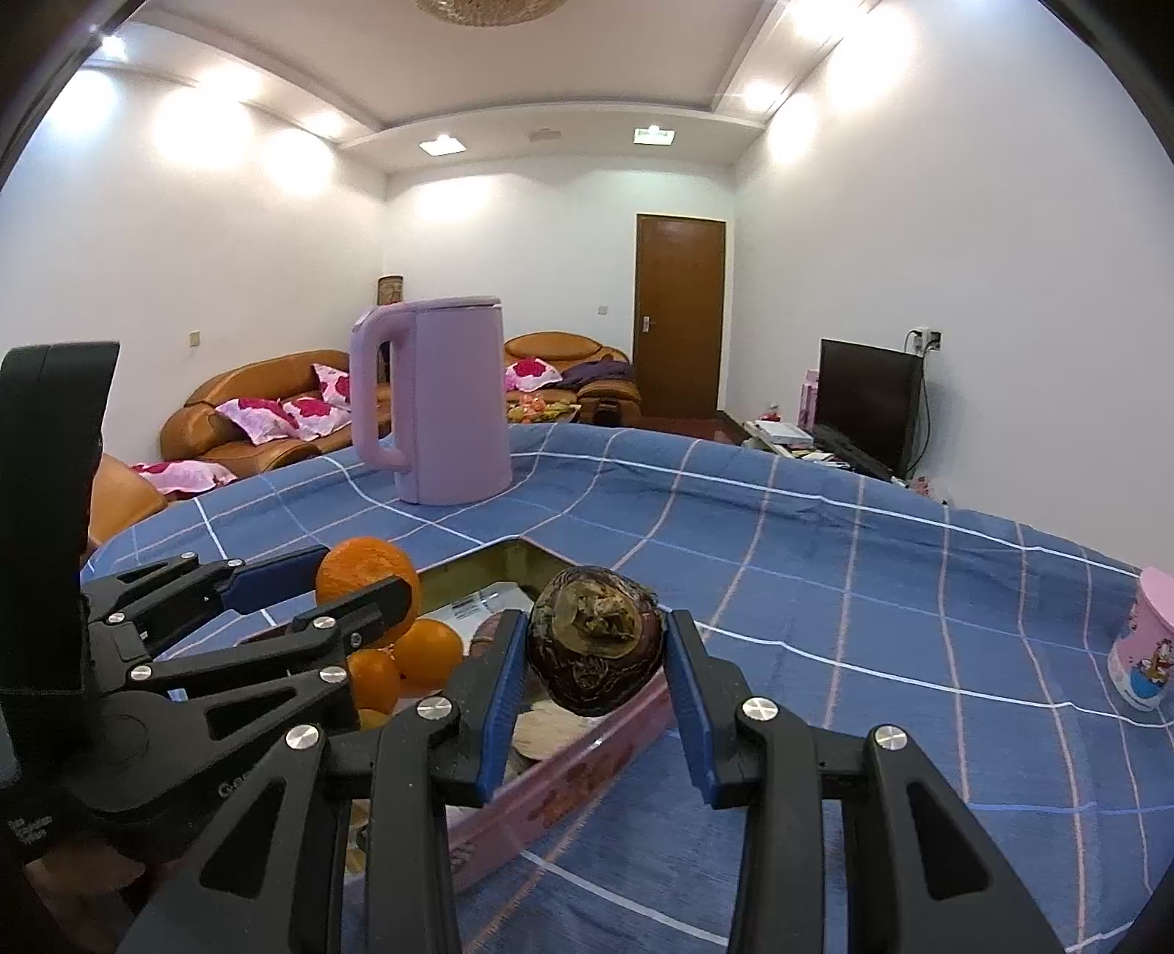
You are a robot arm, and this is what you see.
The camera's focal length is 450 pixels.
1. Moving the lilac kettle so it sits at the dark round fruit at (596,627): farther from the camera, or closer to the camera?
Closer
2. On screen, must the dark round fruit at (596,627) move down or up to reach the lilac kettle?
Up
3. Can you tell me if the dark round fruit at (596,627) is too wide for a gripper that opens to 50 millimeters?
No
